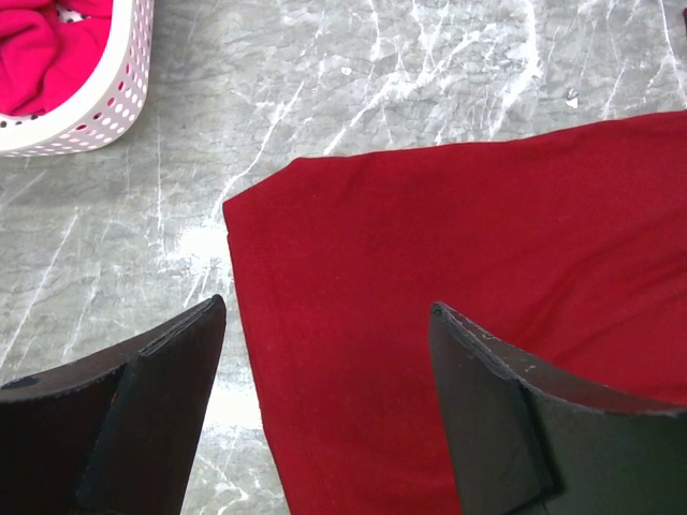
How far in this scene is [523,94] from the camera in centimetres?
32.1

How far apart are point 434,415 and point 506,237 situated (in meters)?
0.139

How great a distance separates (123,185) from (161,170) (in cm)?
2.9

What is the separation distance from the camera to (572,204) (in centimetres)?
31.3

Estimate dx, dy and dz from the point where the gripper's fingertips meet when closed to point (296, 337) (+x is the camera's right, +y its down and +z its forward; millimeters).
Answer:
(-26, 37, 149)

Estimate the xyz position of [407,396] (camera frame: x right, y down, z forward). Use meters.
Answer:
(0.046, 0.097, 0.297)

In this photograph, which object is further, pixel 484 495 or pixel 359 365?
pixel 359 365

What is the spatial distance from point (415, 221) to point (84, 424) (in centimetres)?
26.4

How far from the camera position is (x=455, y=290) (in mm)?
305

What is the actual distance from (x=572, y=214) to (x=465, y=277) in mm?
95

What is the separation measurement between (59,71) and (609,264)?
41.6 cm

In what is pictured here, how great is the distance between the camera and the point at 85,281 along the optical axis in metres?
0.297

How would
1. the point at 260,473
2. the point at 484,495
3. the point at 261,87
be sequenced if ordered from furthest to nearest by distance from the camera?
the point at 261,87 → the point at 260,473 → the point at 484,495

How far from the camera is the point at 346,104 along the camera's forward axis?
0.315 metres

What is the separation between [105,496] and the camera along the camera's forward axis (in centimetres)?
7.8

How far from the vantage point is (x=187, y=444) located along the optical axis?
0.115 meters

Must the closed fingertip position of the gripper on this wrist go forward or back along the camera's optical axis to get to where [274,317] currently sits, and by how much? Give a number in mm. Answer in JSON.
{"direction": "forward", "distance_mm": 150}

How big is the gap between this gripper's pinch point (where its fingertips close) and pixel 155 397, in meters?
0.067

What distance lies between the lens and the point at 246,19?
0.316 metres

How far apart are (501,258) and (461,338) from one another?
217mm

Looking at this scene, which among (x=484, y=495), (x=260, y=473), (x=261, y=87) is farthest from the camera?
(x=261, y=87)

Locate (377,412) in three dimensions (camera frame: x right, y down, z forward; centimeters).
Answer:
(2.5, 10.7, 29.5)

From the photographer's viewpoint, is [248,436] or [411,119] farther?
[411,119]

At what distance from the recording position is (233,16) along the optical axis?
316mm

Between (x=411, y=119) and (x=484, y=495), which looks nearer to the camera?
(x=484, y=495)

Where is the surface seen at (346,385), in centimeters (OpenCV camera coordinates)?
(0.3, 8.8, 29.6)

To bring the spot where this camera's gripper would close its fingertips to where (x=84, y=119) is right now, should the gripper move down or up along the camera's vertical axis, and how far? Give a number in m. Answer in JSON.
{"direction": "up", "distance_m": 0.093}
